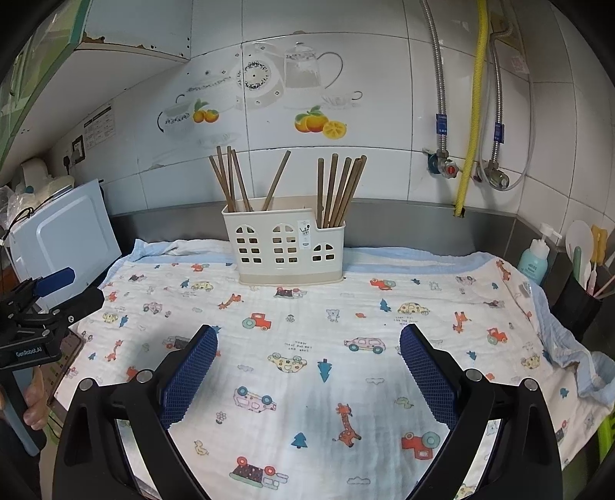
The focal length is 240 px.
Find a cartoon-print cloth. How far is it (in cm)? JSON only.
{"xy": [310, 403], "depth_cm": 23.3}
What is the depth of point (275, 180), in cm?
37.8
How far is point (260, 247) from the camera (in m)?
0.38
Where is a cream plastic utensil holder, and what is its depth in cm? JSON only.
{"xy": [278, 245], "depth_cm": 37.6}
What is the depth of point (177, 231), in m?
0.53
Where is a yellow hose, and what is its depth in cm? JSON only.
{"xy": [475, 106], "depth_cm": 28.3}
